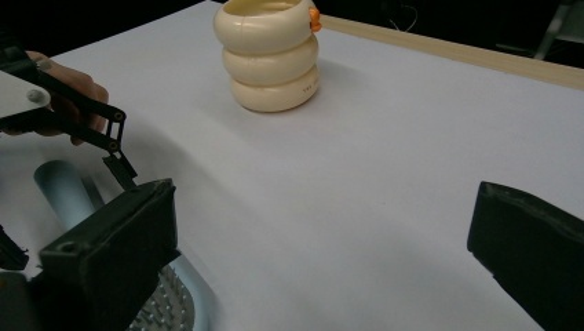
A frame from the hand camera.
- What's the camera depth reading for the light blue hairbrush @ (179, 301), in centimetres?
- 19 cm
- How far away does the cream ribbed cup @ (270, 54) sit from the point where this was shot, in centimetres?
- 28 cm
